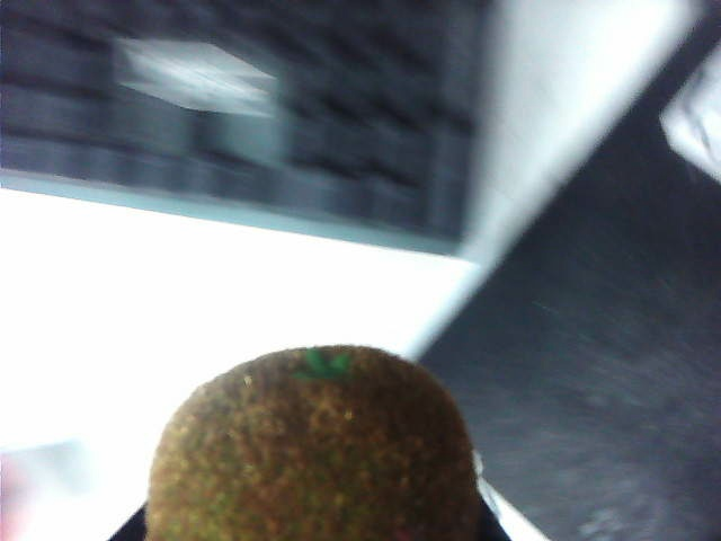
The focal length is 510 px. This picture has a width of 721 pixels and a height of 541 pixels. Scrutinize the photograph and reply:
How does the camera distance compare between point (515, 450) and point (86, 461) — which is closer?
point (515, 450)

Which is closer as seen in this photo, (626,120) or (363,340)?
(626,120)

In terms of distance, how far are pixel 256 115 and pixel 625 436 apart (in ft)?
0.620

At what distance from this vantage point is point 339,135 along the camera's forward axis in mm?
182

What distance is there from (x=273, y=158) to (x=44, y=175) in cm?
11.1

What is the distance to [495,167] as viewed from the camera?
209 millimetres

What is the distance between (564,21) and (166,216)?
0.628 feet

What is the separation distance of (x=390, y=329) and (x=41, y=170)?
0.165 m

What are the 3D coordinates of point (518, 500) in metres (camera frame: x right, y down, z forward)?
(0.063, 0.097, 0.215)

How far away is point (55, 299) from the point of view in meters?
0.263

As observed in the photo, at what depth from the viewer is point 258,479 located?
0.066 m

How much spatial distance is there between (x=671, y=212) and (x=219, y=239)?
0.622 feet

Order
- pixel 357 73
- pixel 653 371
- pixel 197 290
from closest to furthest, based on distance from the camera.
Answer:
pixel 357 73 < pixel 653 371 < pixel 197 290

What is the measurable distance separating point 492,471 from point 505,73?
0.536ft

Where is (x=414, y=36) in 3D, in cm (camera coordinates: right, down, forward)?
(1.5, -7.5, 16.6)

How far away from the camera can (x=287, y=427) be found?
0.228 feet

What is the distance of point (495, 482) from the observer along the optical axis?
0.217 m

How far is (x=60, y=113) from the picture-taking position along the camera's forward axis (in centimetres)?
21.1

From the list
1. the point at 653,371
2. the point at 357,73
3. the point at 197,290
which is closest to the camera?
the point at 357,73

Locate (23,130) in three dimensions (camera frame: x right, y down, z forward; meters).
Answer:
(-0.145, -0.058, 0.216)

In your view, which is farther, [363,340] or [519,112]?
[363,340]

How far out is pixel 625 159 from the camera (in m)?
0.196

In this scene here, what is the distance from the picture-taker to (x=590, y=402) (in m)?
0.205
